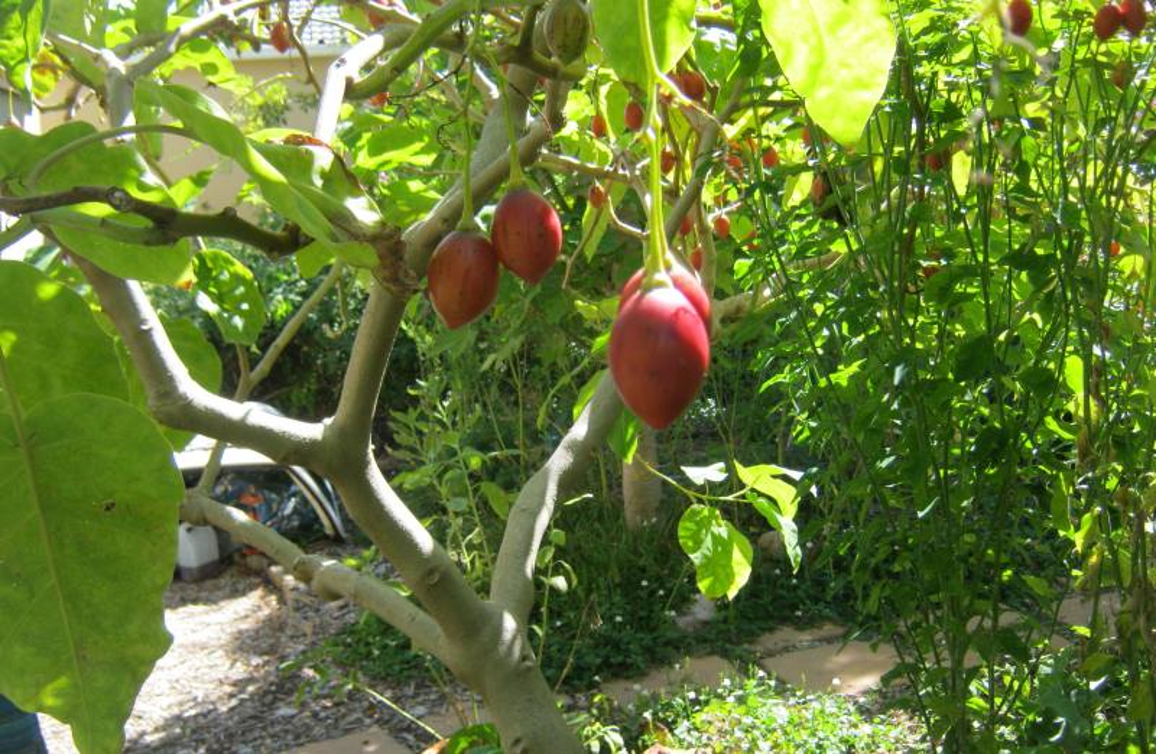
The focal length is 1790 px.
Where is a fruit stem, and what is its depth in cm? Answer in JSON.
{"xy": [512, 136], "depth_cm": 104.7}
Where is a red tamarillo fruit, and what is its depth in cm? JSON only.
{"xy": [659, 354], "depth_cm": 83.7}
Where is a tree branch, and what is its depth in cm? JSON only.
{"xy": [418, 259], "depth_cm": 116.0}
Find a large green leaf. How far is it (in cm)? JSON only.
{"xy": [230, 296], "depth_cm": 156.5}
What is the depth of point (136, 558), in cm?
107.4
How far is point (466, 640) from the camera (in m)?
1.458
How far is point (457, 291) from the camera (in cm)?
103.0
